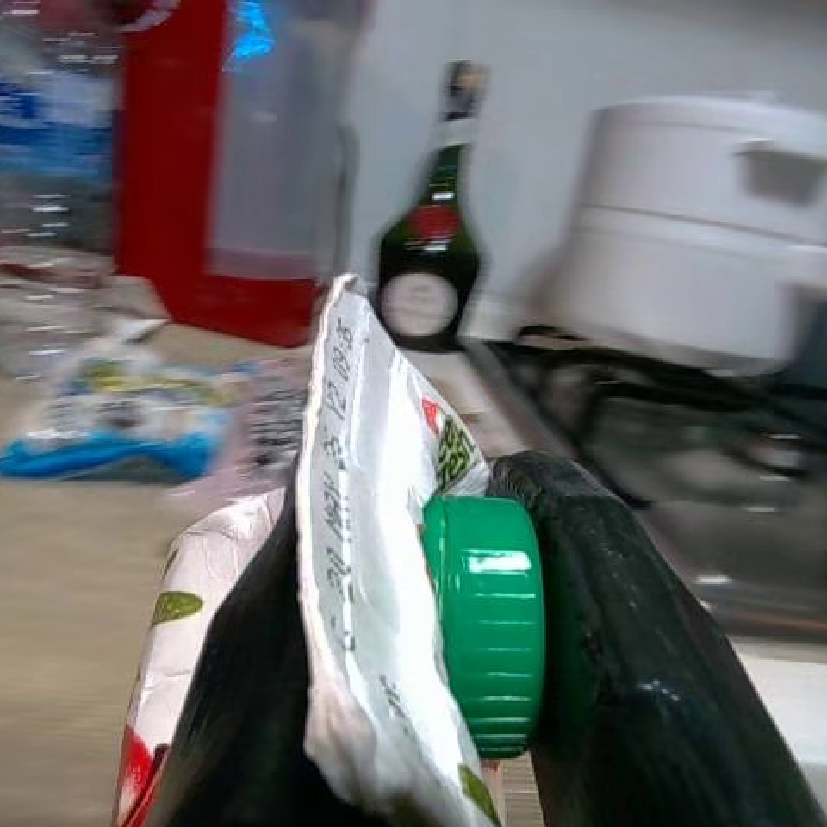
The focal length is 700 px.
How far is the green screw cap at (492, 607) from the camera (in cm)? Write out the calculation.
Physical size ≈ 2.6 cm
Edges: (472, 497), (520, 756)
Size in pixels = √((520 - 472)² + (756 - 497)²) = 263 px
Depth = focal length · physical size / size in pixels = 700 · 2.6 / 263 = 6.9 cm
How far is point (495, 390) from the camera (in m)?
0.49
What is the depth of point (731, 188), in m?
0.45
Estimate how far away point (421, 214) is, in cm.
58.5
